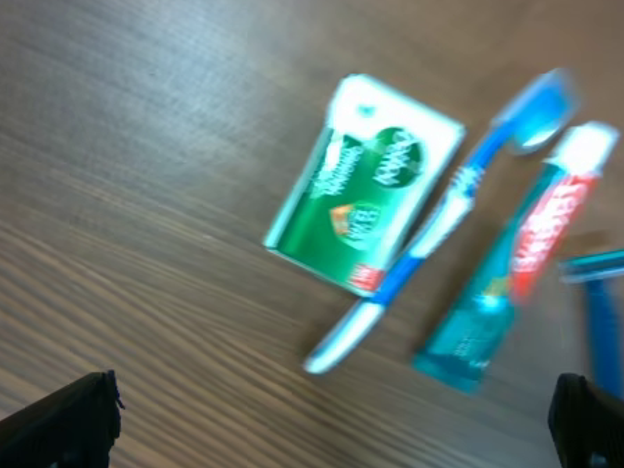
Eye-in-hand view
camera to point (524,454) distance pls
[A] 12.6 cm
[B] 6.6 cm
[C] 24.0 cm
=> [C] 24.0 cm
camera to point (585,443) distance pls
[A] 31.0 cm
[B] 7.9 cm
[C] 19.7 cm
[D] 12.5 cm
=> [B] 7.9 cm
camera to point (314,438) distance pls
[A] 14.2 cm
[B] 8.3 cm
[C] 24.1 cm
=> [C] 24.1 cm
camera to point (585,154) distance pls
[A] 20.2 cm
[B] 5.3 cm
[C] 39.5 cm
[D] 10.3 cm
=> [A] 20.2 cm
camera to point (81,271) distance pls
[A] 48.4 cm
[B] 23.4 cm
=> [B] 23.4 cm
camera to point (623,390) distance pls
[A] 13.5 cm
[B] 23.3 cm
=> [B] 23.3 cm
